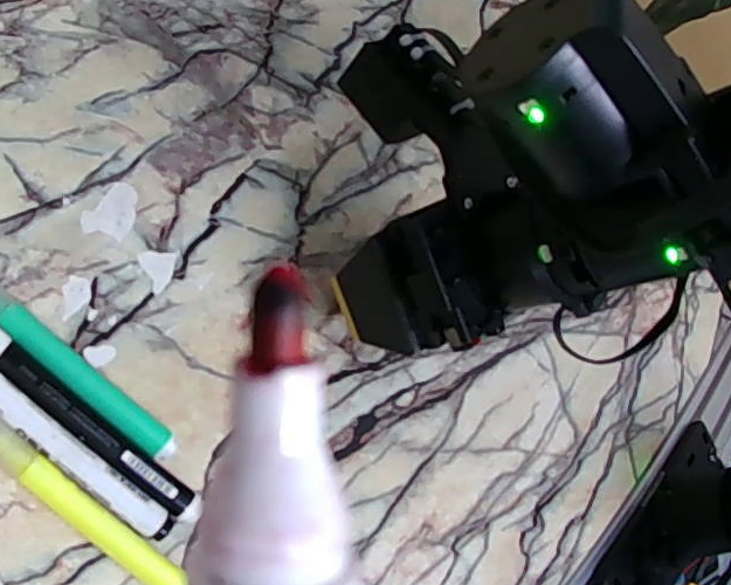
At what distance from the camera does the white pen located at 274,514 appear? Report lengths in millimeters. -> 58
How much extra depth does the spot at pixel 626,405 have over the spot at pixel 511,446? Report lengths in millimeters. -> 84
the depth at the spot at pixel 660,490? Report lengths in millimeters. -> 534
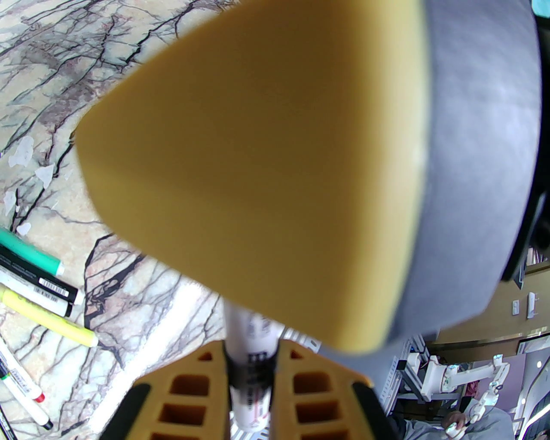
At what distance from the camera does the spot at pixel 88,391 appear? Report lengths in millimeters. -> 193
the depth at the spot at pixel 92,246? Report lengths in millimeters. -> 238
